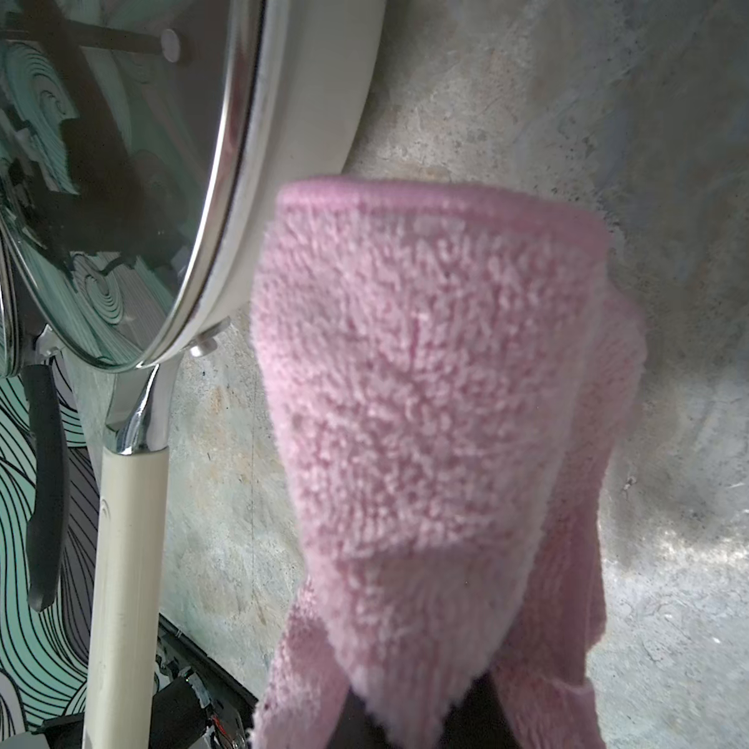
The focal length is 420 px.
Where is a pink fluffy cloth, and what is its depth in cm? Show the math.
Location: (451, 334)
Edge pixels: (447, 713), (448, 185)
Size in pixels = √((448 - 447)² + (713 - 185)²) = 528 px
True size ≈ 7.3 cm
Depth = focal length · true size / size in pixels = 420 · 7.3 / 528 = 5.8 cm
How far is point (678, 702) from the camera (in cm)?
15.2
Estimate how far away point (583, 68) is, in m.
0.131
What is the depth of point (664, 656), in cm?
15.2
